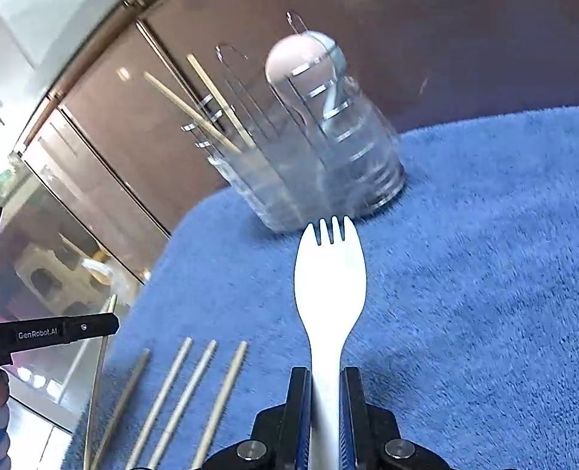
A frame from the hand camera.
Camera distance of the white plastic spork seen at (330, 288)? A rough figure will do.
Roughly 13 centimeters

I need to know which is nearer the camera, pixel (166, 271) or pixel (393, 141).
Pixel (393, 141)

Does the gap between the lens and pixel (480, 335) exceed 7 centimeters?
Yep

At what distance from the camera does pixel (93, 76) appear? A rough figure will do.
Roughly 44 centimeters

